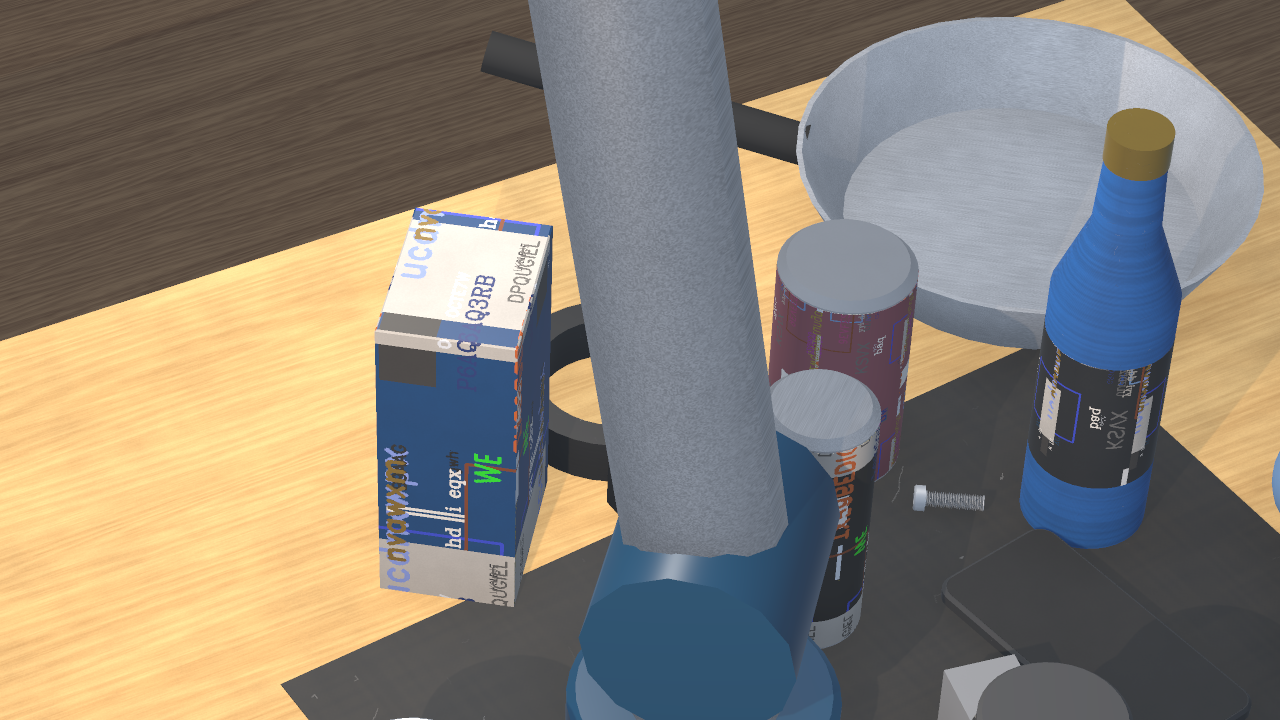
depth of the can at column 848, row 314
(Unit: cm) No need to be exact. Write numbers in words.
one hundred seventy-one centimetres

Tell me the distance from the viewpoint to the box at column 463, row 405. (Unit: cm) No need to be exact. Write numbers in words.
one hundred sixty-four centimetres

Can you tell me which is farther away, the spot at column 2, row 78 or the bolt at column 945, row 500?
the spot at column 2, row 78

How distant is the spot at column 1005, row 334 from the bolt at column 945, row 500, in cm? No need to be exact. Write numbers in words.
twelve centimetres

Camera-to-spot at column 759, row 92 range, in cm? No need to be exact. Write numbers in words.
three hundred sixteen centimetres

please estimate depth for the bottle at column 1106, row 349
(Unit: cm) No need to be exact. Write numbers in words.
one hundred sixty-eight centimetres

